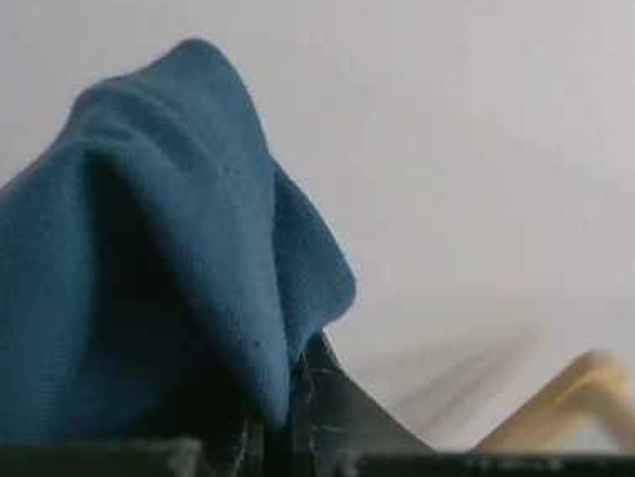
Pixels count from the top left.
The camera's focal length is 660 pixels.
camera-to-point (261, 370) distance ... 9.5 centimetres.
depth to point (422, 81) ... 37.3 centimetres.
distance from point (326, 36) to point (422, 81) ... 6.7 centimetres.
